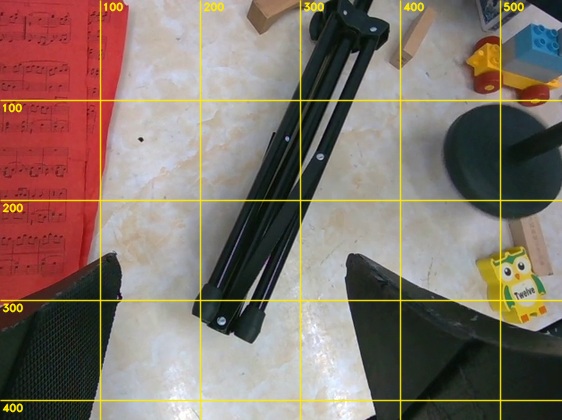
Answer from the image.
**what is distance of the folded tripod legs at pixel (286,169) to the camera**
Approximately 317 millimeters.

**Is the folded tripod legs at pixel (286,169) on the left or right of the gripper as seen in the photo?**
Right.

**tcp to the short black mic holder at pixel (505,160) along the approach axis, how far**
Approximately 164 millimeters.

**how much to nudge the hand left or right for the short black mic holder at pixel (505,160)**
Right by 232 millimeters.

